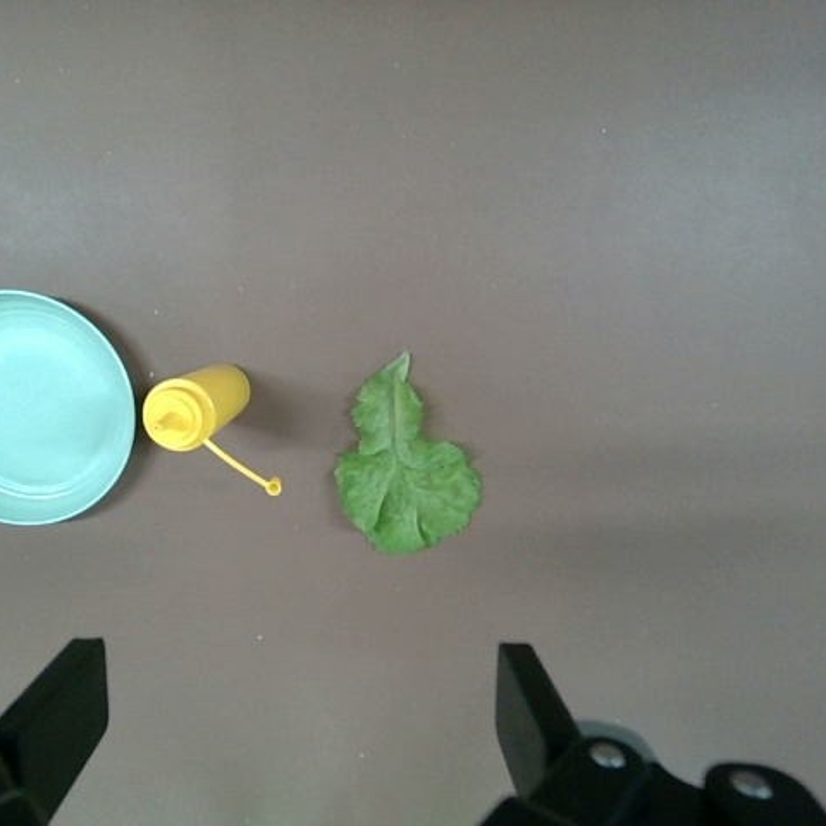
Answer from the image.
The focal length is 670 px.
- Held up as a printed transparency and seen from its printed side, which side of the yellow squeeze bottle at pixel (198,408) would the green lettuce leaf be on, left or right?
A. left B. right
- B. right
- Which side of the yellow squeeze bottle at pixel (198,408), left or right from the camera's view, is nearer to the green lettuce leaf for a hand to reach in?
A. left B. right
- B. right
